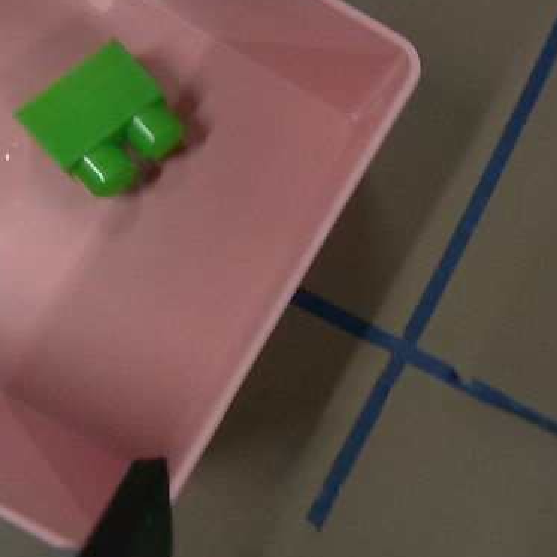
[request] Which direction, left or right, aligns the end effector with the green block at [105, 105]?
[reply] left
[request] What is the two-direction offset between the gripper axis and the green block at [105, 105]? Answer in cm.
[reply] 12.1 to the left, then 9.8 up
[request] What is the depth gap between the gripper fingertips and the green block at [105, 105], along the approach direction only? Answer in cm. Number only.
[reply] 18.9
